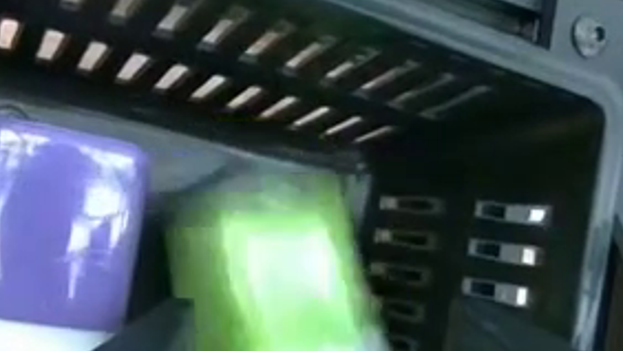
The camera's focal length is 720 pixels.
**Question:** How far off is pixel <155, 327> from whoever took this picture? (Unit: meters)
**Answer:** I'd estimate 0.089 meters.

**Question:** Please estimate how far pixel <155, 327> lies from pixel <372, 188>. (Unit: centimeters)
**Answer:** Looks like 7.6 centimeters.

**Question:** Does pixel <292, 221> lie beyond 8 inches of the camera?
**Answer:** No.

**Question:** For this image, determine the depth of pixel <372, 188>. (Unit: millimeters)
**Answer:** Pixel <372, 188> sits about 156 millimeters away.

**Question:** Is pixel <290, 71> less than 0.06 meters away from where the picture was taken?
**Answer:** No.

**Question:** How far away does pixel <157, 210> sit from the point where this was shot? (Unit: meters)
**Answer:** 0.134 meters, roughly.

